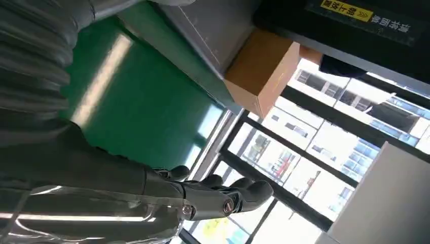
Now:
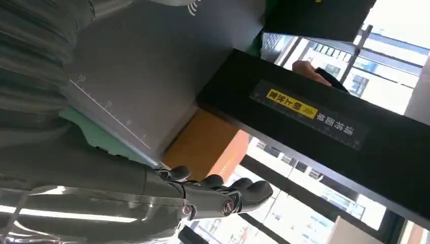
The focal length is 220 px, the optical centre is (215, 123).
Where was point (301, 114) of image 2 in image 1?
[355, 18]
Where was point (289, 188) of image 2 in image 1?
[334, 117]
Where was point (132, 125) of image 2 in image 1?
[208, 40]
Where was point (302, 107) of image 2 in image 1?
[356, 11]
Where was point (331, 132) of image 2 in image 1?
[385, 33]
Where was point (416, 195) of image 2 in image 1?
out of view
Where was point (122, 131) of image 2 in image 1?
[202, 45]
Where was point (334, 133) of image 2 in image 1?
[388, 33]
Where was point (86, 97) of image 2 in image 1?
[182, 14]
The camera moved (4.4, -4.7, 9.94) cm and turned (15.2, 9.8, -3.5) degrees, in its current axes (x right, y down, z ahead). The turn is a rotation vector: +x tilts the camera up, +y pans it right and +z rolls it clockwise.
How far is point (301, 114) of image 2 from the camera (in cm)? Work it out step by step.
Same point in image 1: (355, 18)
Lens distortion: small
With the camera's turn undone = (355, 18) rotated by (-15.2, -9.8, 3.5) degrees = (302, 95)
Shift in y = 95 - 114 = -19 px
Pixels from centre = 95 - 123 = -28 px
Depth = (focal length * move down - pixels from centre * move ahead) / shift = (220 * (-4.7) - (-28) * 9.94) / (-19) = (-1034 - (-278.32)) / (-19) = -755.68 / (-19) = 39.8 cm
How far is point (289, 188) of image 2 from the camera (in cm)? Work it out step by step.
Same point in image 1: (334, 117)
Lens distortion: small
With the camera's turn undone = (334, 117) rotated by (-15.2, -9.8, 3.5) degrees = (290, 181)
Shift in y = 181 - 188 = -7 px, too small to triangulate
Estimated depth ≈ 229.0 cm
